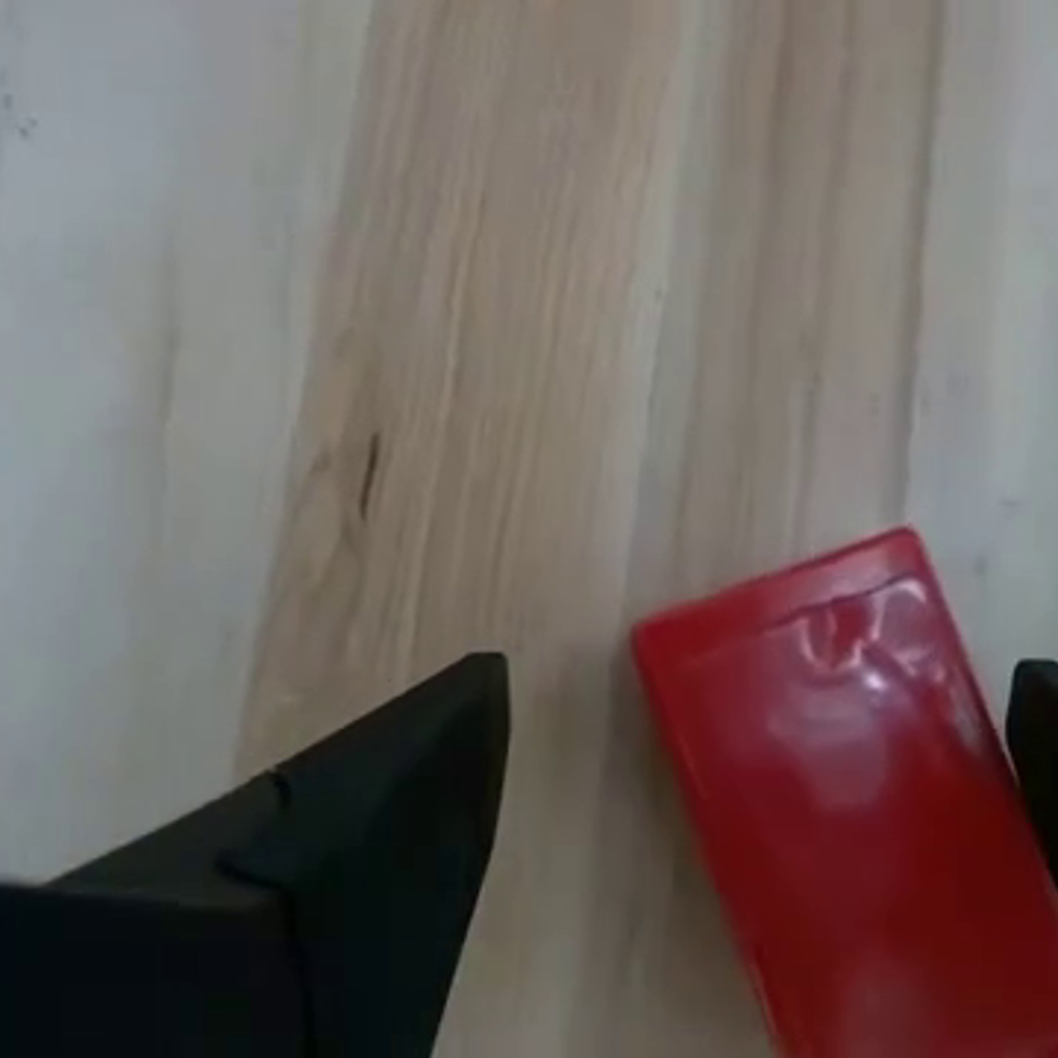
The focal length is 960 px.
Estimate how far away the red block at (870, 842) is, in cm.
10.2
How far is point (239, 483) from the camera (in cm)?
12.1
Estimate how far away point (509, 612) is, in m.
0.120
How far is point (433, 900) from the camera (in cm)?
8.3
